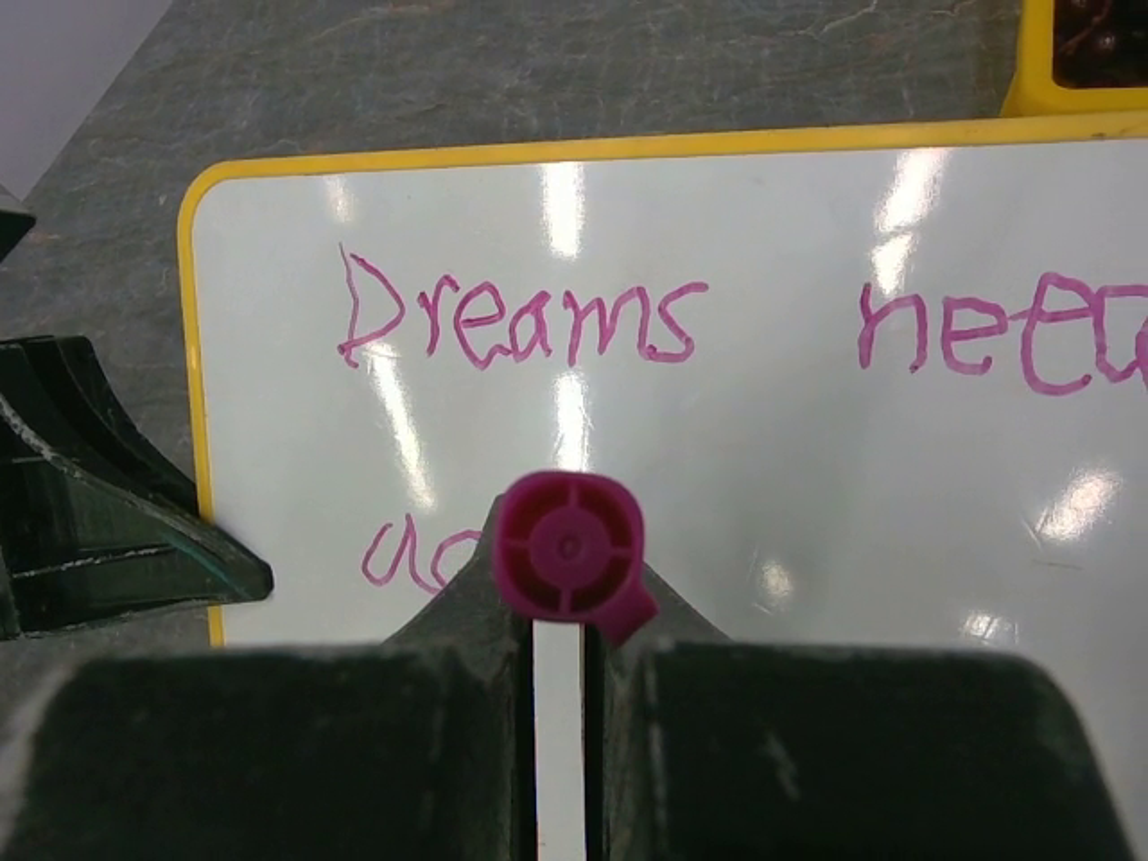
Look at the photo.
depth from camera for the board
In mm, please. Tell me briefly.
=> Somewhere near 182mm.
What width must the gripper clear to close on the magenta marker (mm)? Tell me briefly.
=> Roughly 14mm.
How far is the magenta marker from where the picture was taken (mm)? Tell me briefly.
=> I'd estimate 67mm.
